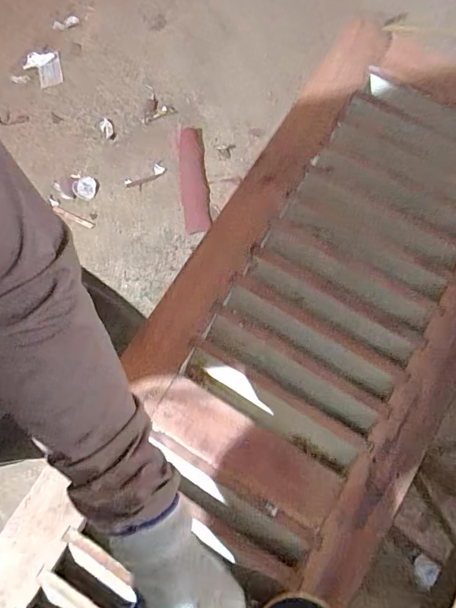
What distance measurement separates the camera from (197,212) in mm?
1396

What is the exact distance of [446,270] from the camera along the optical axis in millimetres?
461

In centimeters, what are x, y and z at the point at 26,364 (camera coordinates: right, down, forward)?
(-12.5, 3.7, 25.1)

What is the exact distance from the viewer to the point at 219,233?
1.579 ft

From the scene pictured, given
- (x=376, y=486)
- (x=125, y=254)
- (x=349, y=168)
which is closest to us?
(x=376, y=486)

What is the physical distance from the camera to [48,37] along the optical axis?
171.7 centimetres

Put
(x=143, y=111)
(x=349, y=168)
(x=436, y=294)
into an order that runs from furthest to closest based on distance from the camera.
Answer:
(x=143, y=111)
(x=349, y=168)
(x=436, y=294)

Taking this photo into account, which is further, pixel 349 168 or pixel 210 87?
pixel 210 87

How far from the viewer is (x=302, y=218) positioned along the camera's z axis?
0.49 metres

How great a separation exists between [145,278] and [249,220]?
0.90m

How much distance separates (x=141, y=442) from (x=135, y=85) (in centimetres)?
163.1

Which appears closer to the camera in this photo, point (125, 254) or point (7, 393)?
point (7, 393)

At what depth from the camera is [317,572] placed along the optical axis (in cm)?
38.9

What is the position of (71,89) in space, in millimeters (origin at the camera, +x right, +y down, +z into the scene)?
(-614, -841, 1590)

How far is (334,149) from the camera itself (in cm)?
51.5

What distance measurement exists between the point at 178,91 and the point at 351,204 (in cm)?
128.5

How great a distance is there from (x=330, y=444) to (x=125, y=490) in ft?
0.80

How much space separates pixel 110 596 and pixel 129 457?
0.751ft

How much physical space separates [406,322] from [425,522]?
0.79 m

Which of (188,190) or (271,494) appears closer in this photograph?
(271,494)

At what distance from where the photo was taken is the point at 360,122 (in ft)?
1.73

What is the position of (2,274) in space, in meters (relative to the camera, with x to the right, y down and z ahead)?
(-0.125, -0.017, 0.225)

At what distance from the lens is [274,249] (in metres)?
0.48
